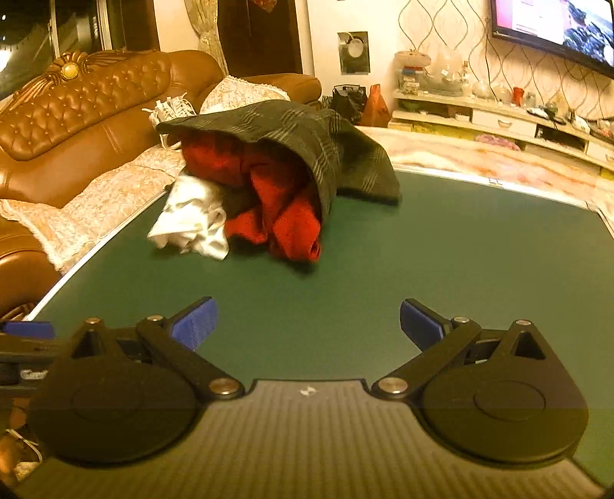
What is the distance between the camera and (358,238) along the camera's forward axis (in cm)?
35.4

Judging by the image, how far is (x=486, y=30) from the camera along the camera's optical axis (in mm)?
1327

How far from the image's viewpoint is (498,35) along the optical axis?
4.043 ft

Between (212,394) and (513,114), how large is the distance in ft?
6.79

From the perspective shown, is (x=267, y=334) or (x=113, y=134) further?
(x=113, y=134)

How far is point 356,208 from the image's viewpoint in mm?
406

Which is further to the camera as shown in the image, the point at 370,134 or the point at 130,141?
the point at 130,141

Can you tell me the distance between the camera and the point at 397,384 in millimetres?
57

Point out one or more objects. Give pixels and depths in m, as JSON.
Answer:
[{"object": "crumpled white garment", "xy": [192, 218], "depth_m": 0.356}, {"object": "dark checked garment", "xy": [307, 134], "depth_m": 0.312}, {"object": "red garment", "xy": [284, 207], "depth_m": 0.326}]

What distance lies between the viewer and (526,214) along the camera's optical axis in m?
0.36

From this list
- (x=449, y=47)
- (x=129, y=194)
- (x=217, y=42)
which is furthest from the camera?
(x=217, y=42)

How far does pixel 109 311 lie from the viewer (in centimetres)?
29.3

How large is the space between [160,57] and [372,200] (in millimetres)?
1601

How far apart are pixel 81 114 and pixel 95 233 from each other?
77.7 cm

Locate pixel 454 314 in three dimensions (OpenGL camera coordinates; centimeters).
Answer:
(14.0, -7.4, -24.7)

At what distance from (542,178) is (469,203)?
0.29m

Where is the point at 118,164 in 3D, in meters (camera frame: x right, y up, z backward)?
(-0.894, 0.347, -1.073)

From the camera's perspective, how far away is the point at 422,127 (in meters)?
1.75
